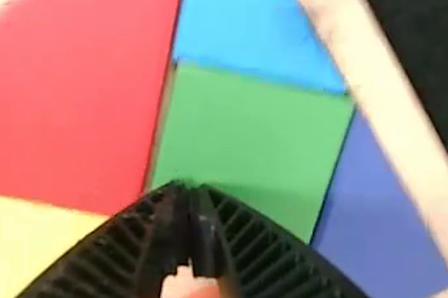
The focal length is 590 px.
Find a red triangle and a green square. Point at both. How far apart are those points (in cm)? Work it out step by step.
Red triangle: pixel (35, 107), depth ≈ 11.2 cm
Green square: pixel (258, 139), depth ≈ 11.8 cm
Gap across the image ≈ 4.3 cm
Depth gap = 11.8 - 11.2 = 0.6 cm
Straight-line distance = √(gap across the image² + depth gap²) = √(4.3² + 0.6²) = 4.3 cm
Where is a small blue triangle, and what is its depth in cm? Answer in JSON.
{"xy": [244, 22], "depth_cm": 10.9}
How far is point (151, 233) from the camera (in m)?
0.110
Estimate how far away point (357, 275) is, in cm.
12.9
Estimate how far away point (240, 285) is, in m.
0.099
